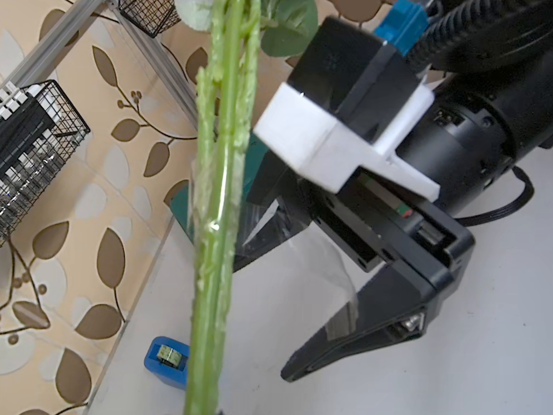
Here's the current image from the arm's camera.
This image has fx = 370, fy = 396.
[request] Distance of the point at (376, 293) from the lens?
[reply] Roughly 20.4cm.
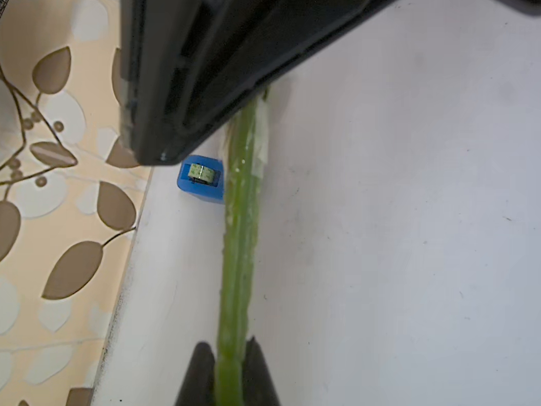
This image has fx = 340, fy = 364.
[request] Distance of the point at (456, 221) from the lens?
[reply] Roughly 34.4cm.
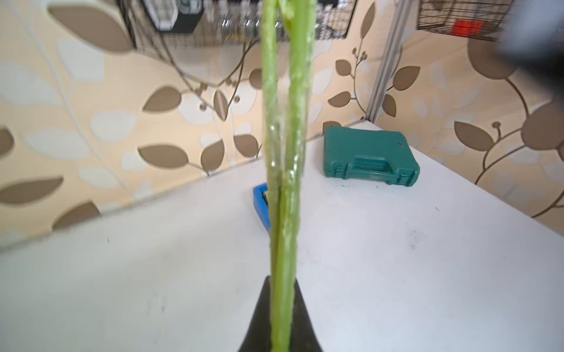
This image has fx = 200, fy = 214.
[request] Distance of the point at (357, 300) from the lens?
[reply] Roughly 34.8cm.
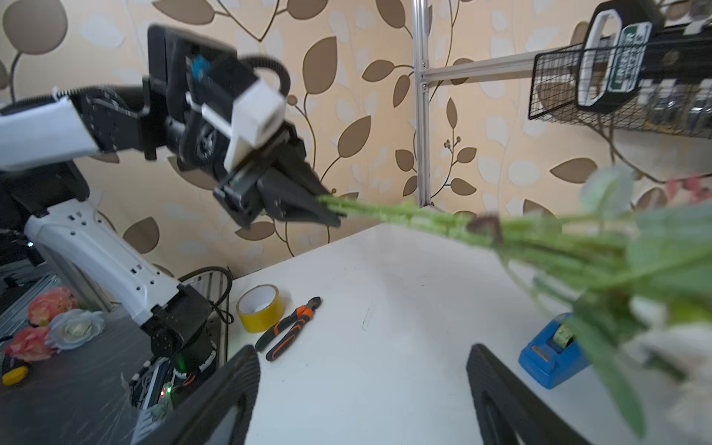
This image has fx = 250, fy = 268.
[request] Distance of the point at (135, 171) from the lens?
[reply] Roughly 62.6cm.
